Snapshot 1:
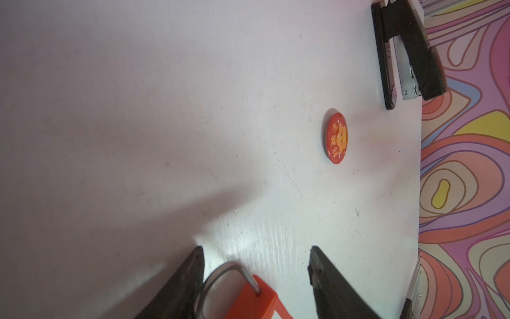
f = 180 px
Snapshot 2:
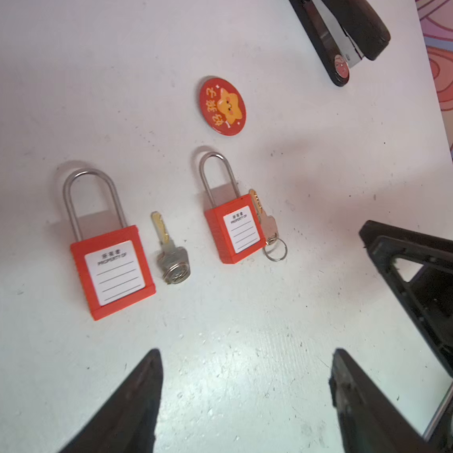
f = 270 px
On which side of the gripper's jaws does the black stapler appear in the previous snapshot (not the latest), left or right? Right
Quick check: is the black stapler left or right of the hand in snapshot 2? Right
